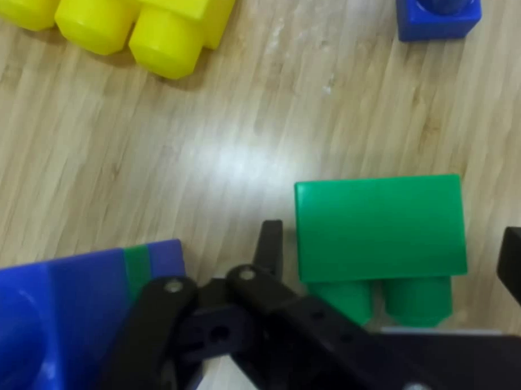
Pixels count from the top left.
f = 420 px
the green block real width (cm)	6.1
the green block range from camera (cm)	15.1
